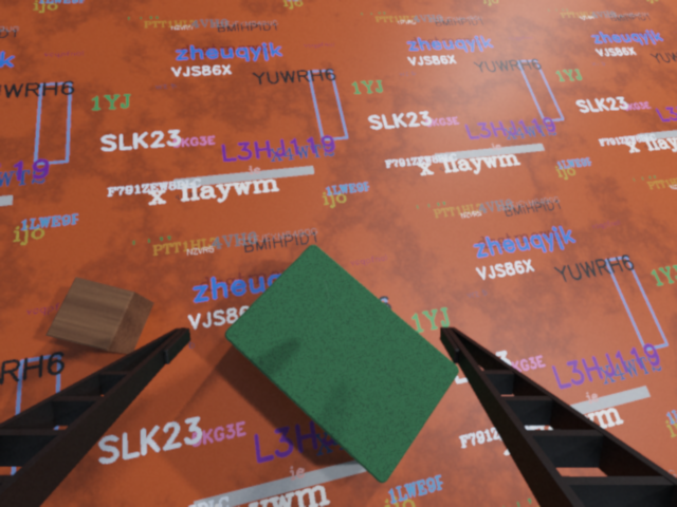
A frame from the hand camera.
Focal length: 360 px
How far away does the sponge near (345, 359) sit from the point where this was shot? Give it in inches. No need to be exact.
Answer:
approximately 7 in
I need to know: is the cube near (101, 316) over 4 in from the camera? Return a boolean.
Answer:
true
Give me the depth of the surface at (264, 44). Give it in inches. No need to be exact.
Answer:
approximately 11 in
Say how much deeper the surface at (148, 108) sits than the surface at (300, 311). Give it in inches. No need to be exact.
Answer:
approximately 3 in
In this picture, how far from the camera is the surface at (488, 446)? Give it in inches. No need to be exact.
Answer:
approximately 8 in
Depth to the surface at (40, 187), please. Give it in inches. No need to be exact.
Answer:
approximately 9 in
